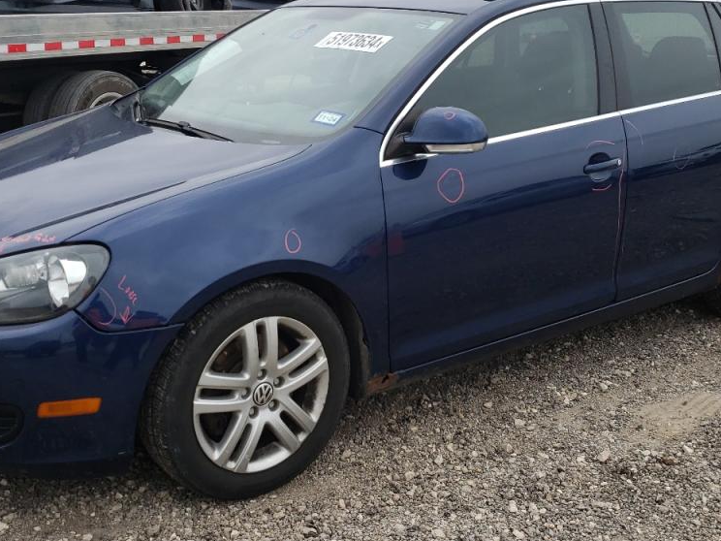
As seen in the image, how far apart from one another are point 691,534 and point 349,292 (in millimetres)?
1261

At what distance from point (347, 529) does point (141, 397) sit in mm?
740

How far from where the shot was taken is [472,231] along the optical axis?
3.27 meters

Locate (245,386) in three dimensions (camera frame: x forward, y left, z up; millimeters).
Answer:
(2885, 341, -343)

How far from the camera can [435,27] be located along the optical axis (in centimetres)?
343

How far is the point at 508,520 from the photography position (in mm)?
3011

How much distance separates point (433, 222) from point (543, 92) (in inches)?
30.5

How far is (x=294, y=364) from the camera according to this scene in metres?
2.96

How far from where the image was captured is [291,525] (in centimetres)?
295

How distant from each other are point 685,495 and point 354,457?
1.09 metres

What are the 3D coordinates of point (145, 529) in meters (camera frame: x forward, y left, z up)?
(2.90, 0.64, -0.77)

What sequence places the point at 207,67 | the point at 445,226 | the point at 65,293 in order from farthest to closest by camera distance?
1. the point at 207,67
2. the point at 445,226
3. the point at 65,293

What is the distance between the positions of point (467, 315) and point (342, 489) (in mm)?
731

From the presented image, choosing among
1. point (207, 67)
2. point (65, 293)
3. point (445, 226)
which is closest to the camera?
point (65, 293)

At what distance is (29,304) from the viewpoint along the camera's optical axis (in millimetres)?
2613

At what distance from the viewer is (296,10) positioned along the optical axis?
414cm

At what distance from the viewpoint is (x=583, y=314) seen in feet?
12.4

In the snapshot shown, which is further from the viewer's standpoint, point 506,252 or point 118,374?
point 506,252

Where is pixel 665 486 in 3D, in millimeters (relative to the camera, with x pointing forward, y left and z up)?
(3223, -1002, -707)

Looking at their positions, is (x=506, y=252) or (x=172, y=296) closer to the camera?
(x=172, y=296)

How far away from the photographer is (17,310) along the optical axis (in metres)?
2.61

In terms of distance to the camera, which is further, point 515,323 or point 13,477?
point 515,323

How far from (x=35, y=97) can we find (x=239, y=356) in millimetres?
4910
